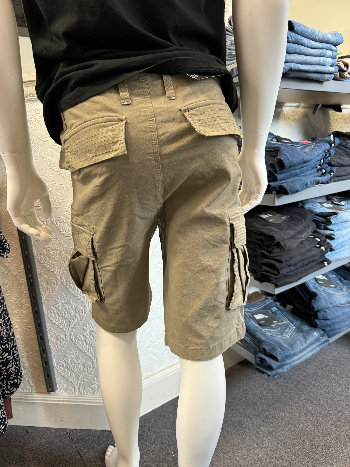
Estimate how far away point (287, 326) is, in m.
1.431
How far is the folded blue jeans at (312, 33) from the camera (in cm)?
116.7
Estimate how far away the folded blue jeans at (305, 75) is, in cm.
114.5
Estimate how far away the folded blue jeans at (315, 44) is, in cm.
113.7
